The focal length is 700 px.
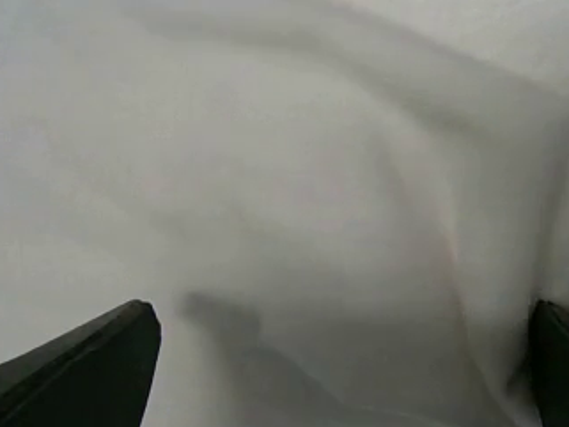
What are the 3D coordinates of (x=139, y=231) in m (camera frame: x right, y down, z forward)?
(-0.035, 0.004, 0.174)

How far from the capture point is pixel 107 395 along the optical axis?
0.126 metres

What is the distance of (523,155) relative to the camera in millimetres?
135

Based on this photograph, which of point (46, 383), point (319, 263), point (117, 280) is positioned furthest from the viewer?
point (117, 280)

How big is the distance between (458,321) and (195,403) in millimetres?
73

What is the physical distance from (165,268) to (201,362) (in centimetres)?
2.5

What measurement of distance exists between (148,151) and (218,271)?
33 mm

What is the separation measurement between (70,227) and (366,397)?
0.085 m

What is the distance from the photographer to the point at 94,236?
18.0 centimetres

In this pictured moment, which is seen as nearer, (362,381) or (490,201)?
(490,201)

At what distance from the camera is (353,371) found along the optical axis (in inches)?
6.35

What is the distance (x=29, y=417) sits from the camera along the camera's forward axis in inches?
3.90

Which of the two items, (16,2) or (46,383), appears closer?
(46,383)

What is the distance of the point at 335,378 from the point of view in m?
0.163

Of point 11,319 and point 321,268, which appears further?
point 11,319

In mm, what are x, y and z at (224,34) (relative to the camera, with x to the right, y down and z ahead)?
(-13, -38, 154)

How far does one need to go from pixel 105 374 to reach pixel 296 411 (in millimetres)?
60

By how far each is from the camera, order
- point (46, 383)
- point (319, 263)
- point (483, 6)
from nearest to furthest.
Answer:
point (46, 383) → point (483, 6) → point (319, 263)

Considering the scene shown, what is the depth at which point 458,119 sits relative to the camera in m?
0.139

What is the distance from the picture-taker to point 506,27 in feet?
0.430

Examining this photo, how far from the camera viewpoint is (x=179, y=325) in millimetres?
177

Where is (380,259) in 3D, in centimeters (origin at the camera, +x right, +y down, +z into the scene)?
(2.1, 1.0, 15.2)

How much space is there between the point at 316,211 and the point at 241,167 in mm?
20
